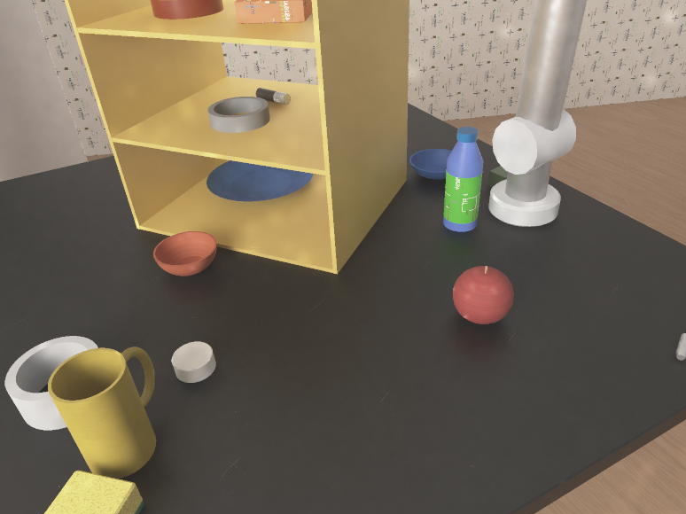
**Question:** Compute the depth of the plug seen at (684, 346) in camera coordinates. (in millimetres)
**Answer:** 630 mm.

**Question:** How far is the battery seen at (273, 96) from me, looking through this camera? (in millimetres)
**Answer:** 920 mm.

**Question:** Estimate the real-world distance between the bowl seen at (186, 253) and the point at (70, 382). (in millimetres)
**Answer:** 349 mm.

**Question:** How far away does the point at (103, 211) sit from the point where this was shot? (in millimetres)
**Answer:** 993 mm.

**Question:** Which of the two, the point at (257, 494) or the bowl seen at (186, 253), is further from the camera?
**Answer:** The bowl seen at (186, 253).

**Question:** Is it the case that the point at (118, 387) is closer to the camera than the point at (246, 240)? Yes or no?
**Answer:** Yes.

